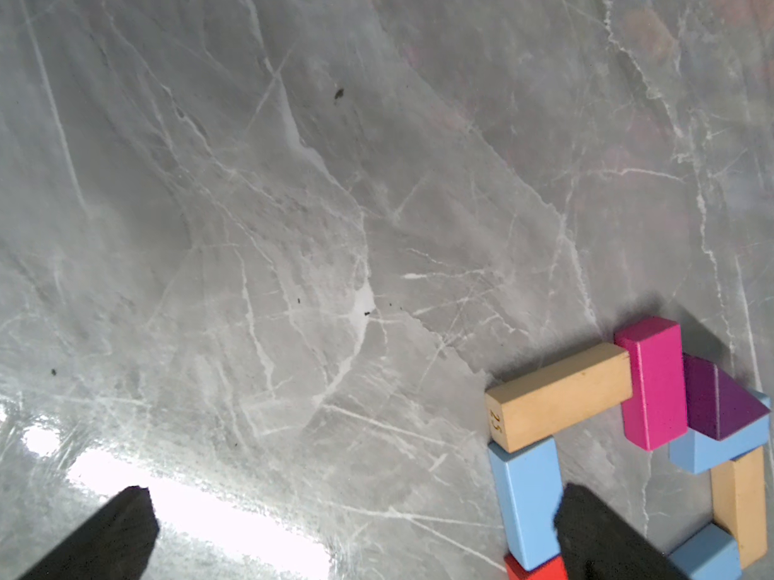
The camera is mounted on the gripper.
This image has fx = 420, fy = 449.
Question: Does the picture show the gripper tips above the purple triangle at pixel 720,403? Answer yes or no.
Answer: No.

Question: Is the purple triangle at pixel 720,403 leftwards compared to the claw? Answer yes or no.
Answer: No.

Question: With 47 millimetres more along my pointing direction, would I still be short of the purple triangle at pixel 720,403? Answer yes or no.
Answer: Yes.

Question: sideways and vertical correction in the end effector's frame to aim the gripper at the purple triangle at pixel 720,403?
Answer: 181 millimetres to the right, 68 millimetres down.

